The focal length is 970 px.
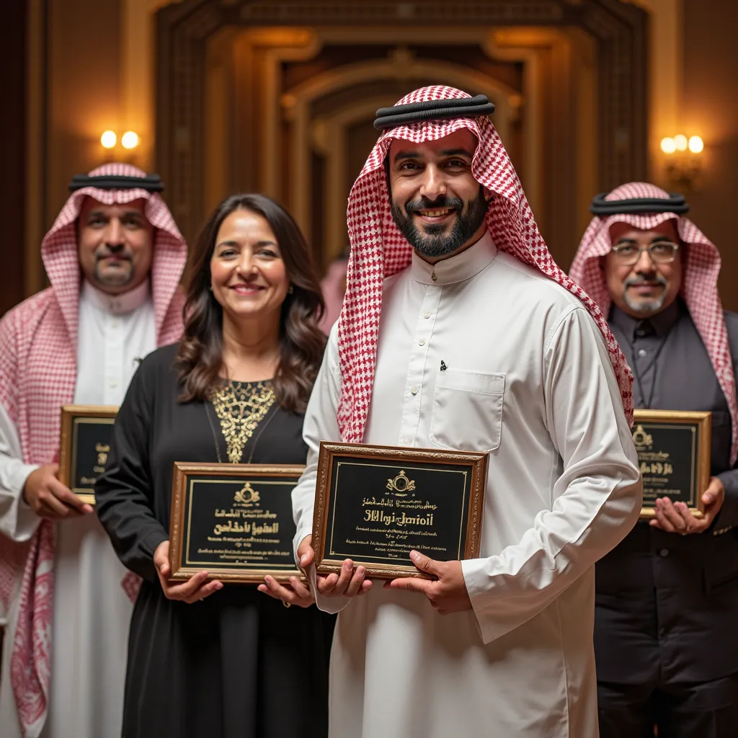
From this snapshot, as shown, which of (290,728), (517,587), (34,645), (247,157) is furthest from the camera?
(247,157)

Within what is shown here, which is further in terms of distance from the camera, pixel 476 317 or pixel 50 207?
pixel 50 207

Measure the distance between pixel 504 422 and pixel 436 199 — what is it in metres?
0.50

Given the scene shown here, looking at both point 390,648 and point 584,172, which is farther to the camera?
point 584,172

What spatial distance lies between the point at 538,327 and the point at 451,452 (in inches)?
12.8

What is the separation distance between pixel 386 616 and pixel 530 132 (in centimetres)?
669

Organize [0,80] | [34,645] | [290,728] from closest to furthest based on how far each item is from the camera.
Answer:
[290,728]
[34,645]
[0,80]

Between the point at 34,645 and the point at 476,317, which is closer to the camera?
the point at 476,317

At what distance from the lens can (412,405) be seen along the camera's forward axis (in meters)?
2.08

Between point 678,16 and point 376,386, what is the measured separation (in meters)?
6.03

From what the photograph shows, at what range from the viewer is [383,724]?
196 centimetres

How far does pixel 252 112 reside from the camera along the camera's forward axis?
27.1 feet

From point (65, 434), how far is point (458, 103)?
148cm

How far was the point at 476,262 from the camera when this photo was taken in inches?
84.8

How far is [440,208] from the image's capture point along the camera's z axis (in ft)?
6.82

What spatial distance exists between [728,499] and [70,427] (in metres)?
1.85

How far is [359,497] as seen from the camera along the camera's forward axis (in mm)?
1954

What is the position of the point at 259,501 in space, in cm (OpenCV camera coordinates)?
(-27, 33, 238)

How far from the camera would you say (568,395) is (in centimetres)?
194

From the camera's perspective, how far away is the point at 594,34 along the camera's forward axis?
7.16 m

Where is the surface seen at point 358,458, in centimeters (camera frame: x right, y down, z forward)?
(-2, 18, 195)

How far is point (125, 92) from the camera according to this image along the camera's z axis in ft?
23.9

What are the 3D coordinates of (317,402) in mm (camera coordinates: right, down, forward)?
(-123, 80, 2316)
